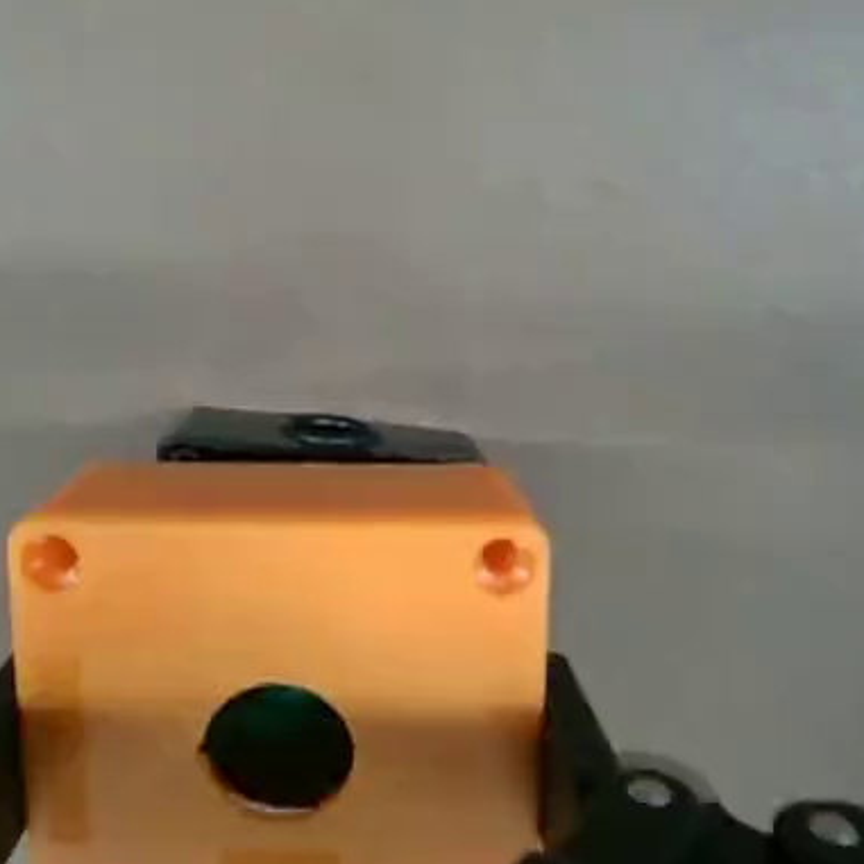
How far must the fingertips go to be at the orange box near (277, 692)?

1.2in

